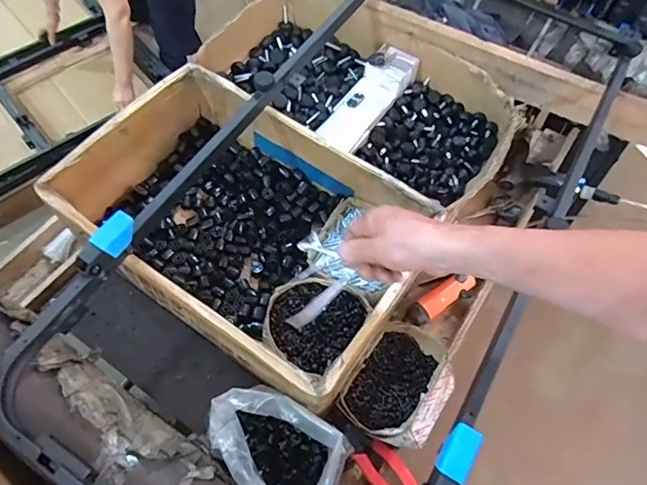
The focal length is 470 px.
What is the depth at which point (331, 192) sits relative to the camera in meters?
0.87

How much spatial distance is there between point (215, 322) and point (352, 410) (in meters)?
0.26

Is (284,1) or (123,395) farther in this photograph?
(284,1)

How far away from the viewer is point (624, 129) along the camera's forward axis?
93.7 centimetres

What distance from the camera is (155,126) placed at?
820 mm

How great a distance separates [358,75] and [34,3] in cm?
168.7

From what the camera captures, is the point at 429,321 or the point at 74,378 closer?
the point at 74,378

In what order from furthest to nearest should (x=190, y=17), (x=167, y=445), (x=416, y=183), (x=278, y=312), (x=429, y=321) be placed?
(x=190, y=17)
(x=416, y=183)
(x=429, y=321)
(x=278, y=312)
(x=167, y=445)

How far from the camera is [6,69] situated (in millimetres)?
1712

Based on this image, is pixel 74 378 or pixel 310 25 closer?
pixel 74 378

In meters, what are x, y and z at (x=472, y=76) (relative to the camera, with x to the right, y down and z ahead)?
(0.293, -0.325, 0.920)

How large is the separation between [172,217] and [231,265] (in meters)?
0.14

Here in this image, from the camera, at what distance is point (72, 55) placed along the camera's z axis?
5.903 feet

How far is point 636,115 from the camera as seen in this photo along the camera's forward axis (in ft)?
2.89

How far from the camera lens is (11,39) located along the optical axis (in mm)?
1821

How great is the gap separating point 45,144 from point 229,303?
118.0 cm

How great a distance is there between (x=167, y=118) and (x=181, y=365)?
431 mm

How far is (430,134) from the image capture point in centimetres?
96.4

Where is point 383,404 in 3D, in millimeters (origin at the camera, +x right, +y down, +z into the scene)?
(92, 250, 723)

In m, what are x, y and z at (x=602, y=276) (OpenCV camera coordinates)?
(0.245, 0.030, 0.412)

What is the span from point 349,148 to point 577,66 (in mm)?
486

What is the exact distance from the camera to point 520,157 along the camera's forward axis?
1020 millimetres

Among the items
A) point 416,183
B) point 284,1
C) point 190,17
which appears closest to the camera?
point 416,183
